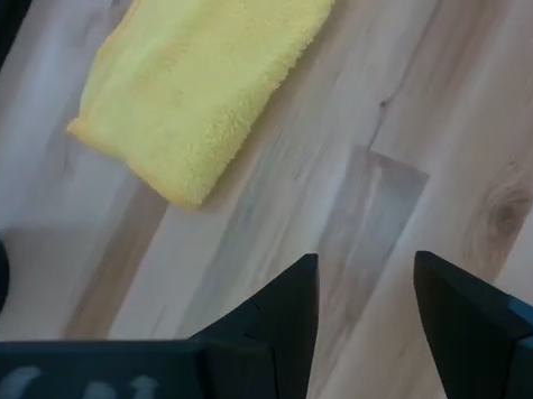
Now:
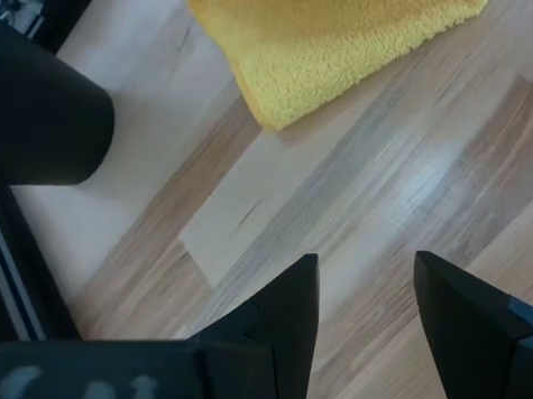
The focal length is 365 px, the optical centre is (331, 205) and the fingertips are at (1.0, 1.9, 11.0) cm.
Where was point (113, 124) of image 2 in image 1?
[8, 265]
